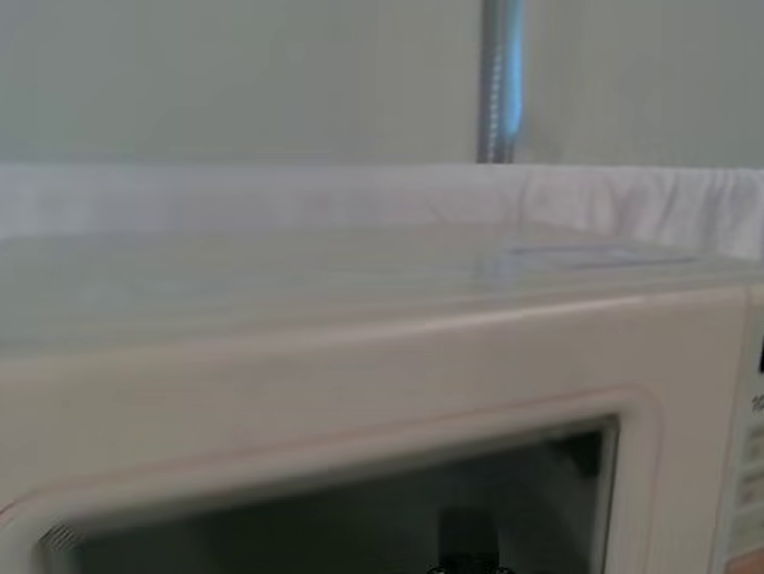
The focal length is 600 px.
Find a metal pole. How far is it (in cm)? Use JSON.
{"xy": [501, 50], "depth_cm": 83.1}
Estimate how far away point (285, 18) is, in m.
0.72
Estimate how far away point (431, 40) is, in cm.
79.2
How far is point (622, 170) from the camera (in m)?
0.66
